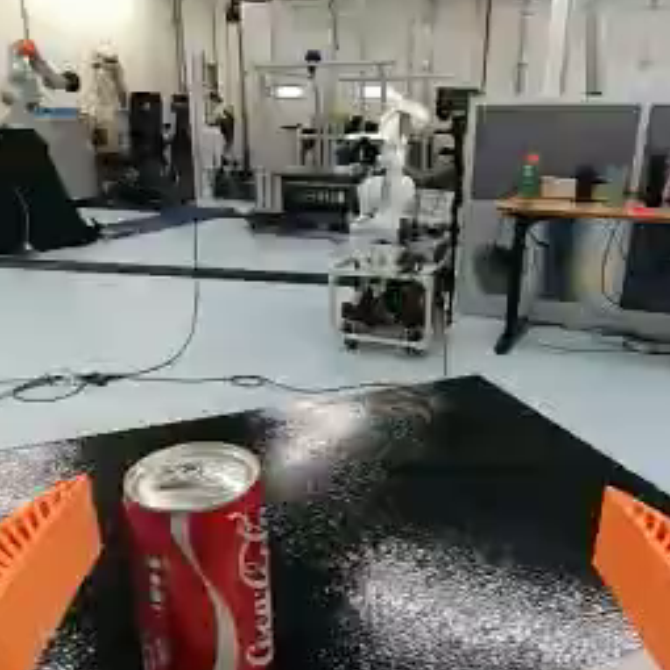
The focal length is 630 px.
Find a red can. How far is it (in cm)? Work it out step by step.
Pixel: (203, 587)
Edge pixels: (134, 583), (270, 571)
Apparent size = sqrt((270 - 134)^2 + (583 - 571)^2) = 137 px
Actual size ≈ 6.6 cm
Distance = focal length * actual size / apparent size = 630 * 6.6 / 137 = 30.4 cm
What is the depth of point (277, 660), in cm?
33.7
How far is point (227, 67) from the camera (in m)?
8.305
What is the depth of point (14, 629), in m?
0.135
